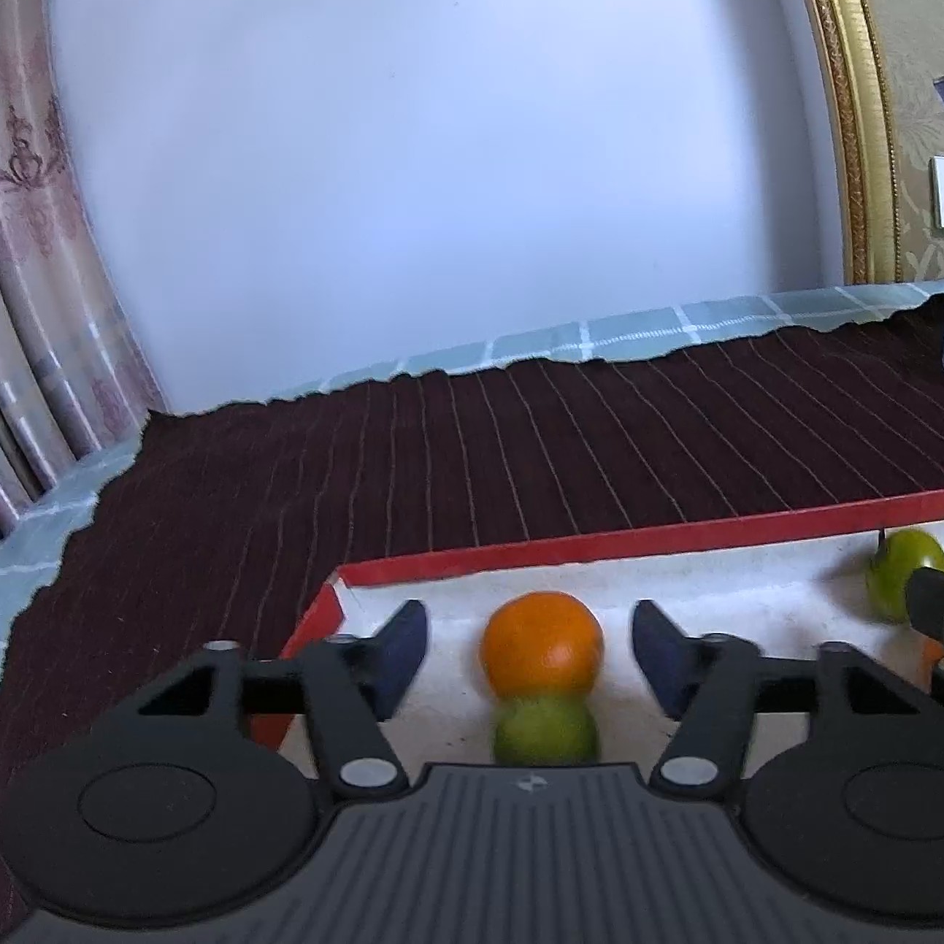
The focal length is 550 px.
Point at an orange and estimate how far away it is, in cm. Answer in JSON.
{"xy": [542, 642], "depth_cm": 17.0}
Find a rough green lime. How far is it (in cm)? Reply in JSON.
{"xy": [537, 731], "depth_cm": 14.9}
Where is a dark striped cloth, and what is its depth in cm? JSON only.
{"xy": [242, 504], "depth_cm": 36.2}
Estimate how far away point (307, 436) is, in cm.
42.6
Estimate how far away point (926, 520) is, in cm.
17.9
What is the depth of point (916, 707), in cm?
6.3
